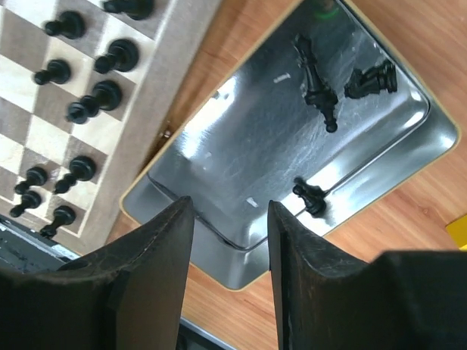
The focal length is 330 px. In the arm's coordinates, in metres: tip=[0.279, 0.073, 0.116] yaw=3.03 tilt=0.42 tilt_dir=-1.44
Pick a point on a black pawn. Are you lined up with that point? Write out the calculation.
Black pawn: pixel (36, 173)
Where the gripper would land: (249, 131)
Error right in the picture: about -0.163 m
Error up in the picture: about -0.031 m
Picture right, in the arm's axes = (cos(yaw), sin(yaw)) = (cos(3.03), sin(3.03)) = (-0.994, 0.111)
Picture up, in the arm's axes = (-sin(yaw), cos(yaw)) = (-0.111, -0.994)
Move = error right * picture right + error up * picture up = -0.163 * (-0.994, 0.111) + (-0.031) * (-0.111, -0.994) = (0.165, 0.013) m
Goal = tip + move = (0.279, 0.073) + (0.165, 0.013) = (0.444, 0.086) m
Distance to move = sqrt(0.165^2 + 0.013^2) = 0.166 m
Lined up (within 0.02 m)? 0.166 >= 0.02, so no
